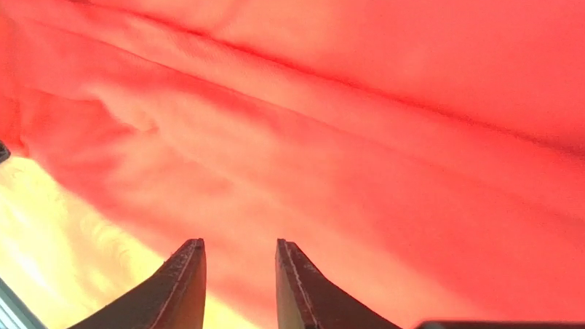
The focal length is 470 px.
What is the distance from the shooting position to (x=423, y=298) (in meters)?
0.18

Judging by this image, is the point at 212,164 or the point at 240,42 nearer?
the point at 240,42

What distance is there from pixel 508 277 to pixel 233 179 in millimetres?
122

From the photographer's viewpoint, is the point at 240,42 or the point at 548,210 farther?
the point at 240,42

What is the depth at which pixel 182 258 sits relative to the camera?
12.0cm

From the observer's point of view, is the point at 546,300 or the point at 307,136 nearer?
the point at 546,300

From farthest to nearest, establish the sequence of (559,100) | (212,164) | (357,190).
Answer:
(212,164)
(357,190)
(559,100)

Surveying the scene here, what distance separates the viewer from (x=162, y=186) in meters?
0.26

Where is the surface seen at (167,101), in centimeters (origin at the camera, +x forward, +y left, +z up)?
(24.0, 6.5, 3.2)

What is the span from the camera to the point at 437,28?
0.15 m

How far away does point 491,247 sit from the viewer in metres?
0.16

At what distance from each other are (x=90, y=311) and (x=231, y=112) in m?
0.25

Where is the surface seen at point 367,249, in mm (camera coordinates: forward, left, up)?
(188, -29, -34)

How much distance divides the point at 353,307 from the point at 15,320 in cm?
55.1

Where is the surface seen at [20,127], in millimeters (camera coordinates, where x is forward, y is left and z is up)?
(328, 201, 28)

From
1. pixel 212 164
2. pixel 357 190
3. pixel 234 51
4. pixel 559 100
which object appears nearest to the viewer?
pixel 559 100

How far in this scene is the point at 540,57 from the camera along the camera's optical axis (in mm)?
140

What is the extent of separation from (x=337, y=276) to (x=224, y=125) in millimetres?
86

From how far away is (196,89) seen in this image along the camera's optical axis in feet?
0.74

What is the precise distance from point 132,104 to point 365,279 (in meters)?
0.16

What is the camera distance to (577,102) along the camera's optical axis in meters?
0.14

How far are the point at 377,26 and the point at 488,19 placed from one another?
3.5 cm

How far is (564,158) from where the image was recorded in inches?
5.56
